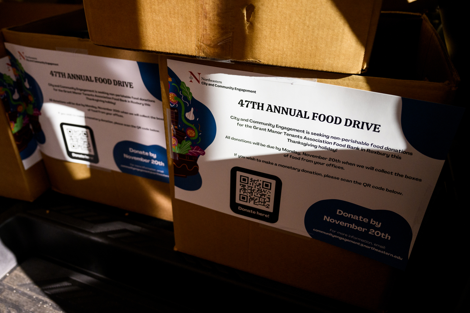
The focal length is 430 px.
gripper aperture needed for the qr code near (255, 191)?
5.6 cm
